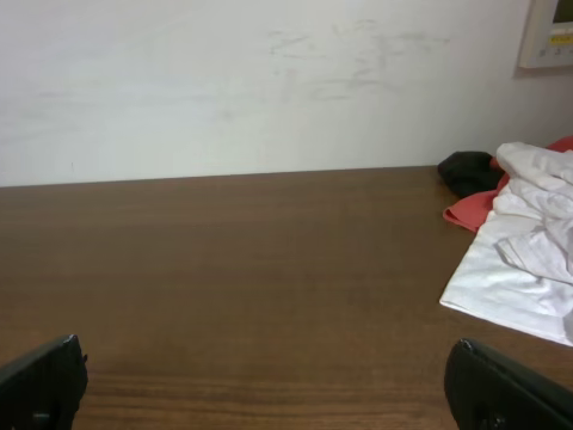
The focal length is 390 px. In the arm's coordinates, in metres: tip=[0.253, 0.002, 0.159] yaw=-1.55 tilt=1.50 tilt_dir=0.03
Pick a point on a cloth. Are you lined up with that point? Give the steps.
Cloth: at (550, 276)
Where the gripper would land if it went straight down: below the picture
Error right in the picture ≈ 0.251 m
Error up in the picture ≈ 0.217 m
Picture right, in the arm's axes = (cos(yaw), sin(yaw)) = (cos(-1.55), sin(-1.55)) = (0.021, -1.000)
Picture up, in the arm's axes = (-sin(yaw), cos(yaw)) = (1.000, 0.021)
Move = error right × picture right + error up × picture up = 0.251 × (0.021, -1.000) + 0.217 × (1.000, 0.021) = (0.222, -0.246) m
Goal = tip + move = (0.253, 0.002) + (0.222, -0.246) = (0.475, -0.244) m
Distance to move = √(0.222² + (-0.246)²) = 0.331 m
Lined up (within 0.02 m)? 0.331 ≥ 0.02, so no
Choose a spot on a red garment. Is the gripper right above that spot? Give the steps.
Red garment: at (466, 214)
Where the gripper would land if it went straight down: below the picture
Error right in the picture ≈ 0.225 m
Error up in the picture ≈ 0.336 m
Picture right, in the arm's axes = (cos(yaw), sin(yaw)) = (cos(-1.55), sin(-1.55)) = (0.021, -1.000)
Picture up, in the arm's axes = (-sin(yaw), cos(yaw)) = (1.000, 0.021)
Move = error right × picture right + error up × picture up = 0.225 × (0.021, -1.000) + 0.336 × (1.000, 0.021) = (0.341, -0.218) m
Goal = tip + move = (0.253, 0.002) + (0.341, -0.218) = (0.594, -0.216) m
Distance to move = √(0.341² + (-0.218)²) = 0.405 m
Lined up (within 0.02 m)? 0.405 ≥ 0.02, so no
